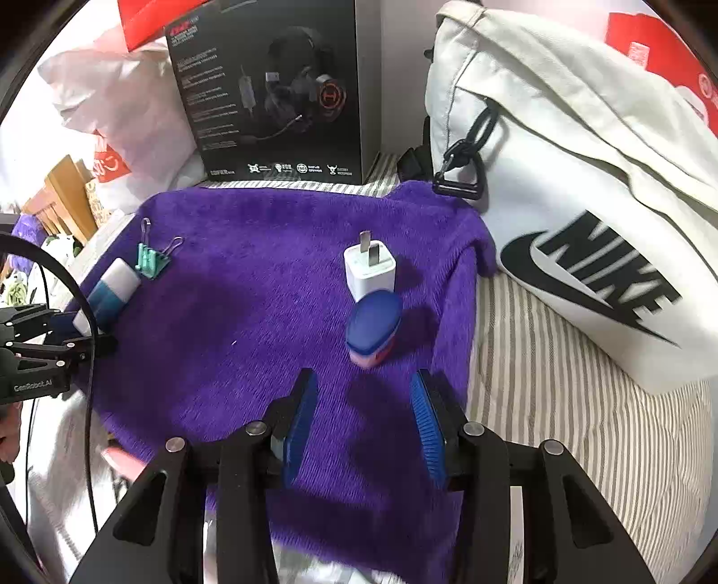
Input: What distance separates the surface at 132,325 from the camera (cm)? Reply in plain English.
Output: The surface at 132,325 lies at roughly 17 cm from the camera.
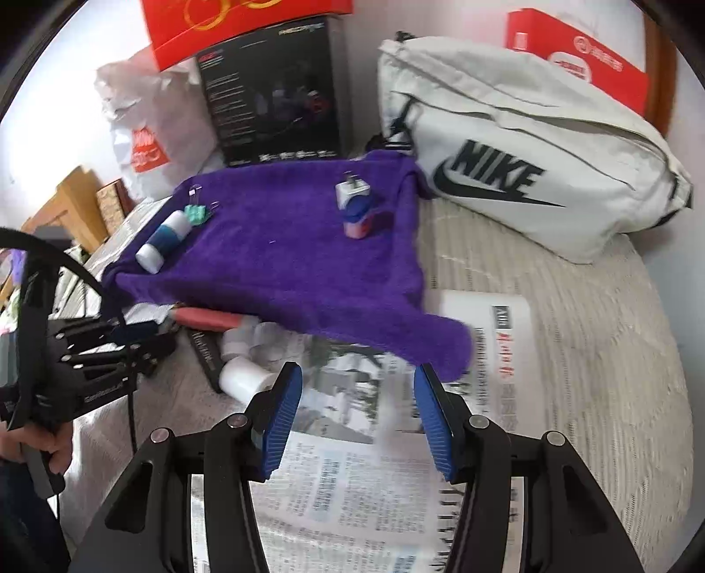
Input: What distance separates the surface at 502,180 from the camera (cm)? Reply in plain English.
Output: The surface at 502,180 lies at roughly 21 cm from the camera.
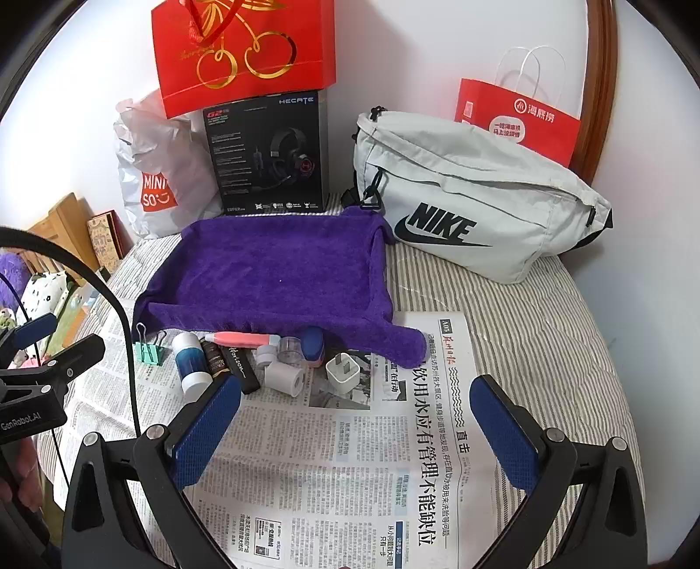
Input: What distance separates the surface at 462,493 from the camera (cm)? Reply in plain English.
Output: The surface at 462,493 lies at roughly 18 cm from the camera.
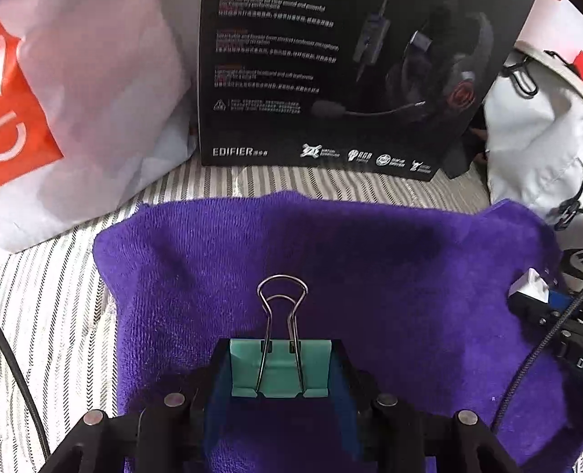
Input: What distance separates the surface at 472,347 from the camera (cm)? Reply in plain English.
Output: The surface at 472,347 lies at roughly 14 cm from the camera.
